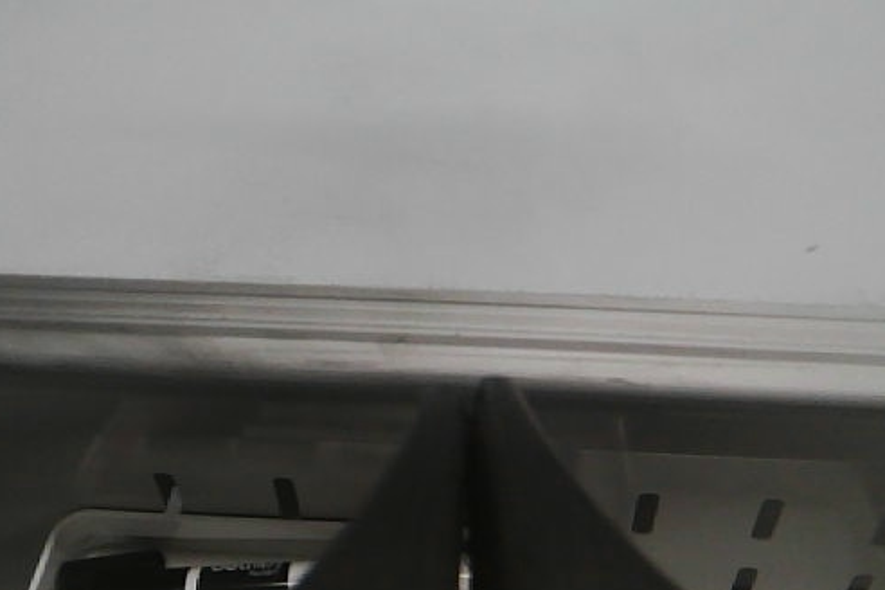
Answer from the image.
1. how far should the hand go to the side and up or down to be in front of the marker near (220, 589)
Answer in a sentence.
Shift 8.3 centimetres to the left and 14.9 centimetres down.
2. How far must you still advance to be level with the marker near (220, 589)? Tell me briefly.
The marker near (220, 589): 13.2 centimetres.
